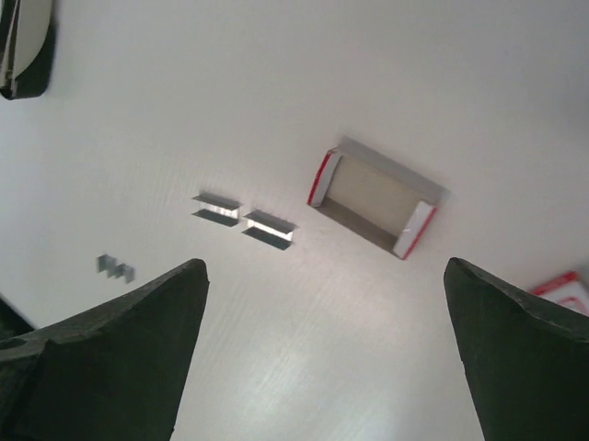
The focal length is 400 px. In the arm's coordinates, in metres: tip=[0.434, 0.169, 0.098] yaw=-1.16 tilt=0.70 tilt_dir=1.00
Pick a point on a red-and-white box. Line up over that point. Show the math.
Red-and-white box: at (563, 289)
Where the gripper would land: (394, 204)
Error right in the image ≈ 0.090 m
Error up in the image ≈ -0.031 m
Image right, in the arm's axes = (cos(yaw), sin(yaw)) = (cos(-1.16), sin(-1.16)) = (0.399, -0.917)
Image up, in the arm's axes = (-sin(yaw), cos(yaw)) = (0.917, 0.399)
Move = error right * image right + error up * image up = 0.090 * (0.399, -0.917) + (-0.031) * (0.917, 0.399) = (0.007, -0.095) m
New position = tip + move = (0.434, 0.169) + (0.007, -0.095) = (0.441, 0.074) m
Length of the move = sqrt(0.007^2 + (-0.095)^2) = 0.095 m
Lined up before moving (within 0.02 m)? 0.095 >= 0.02, so no
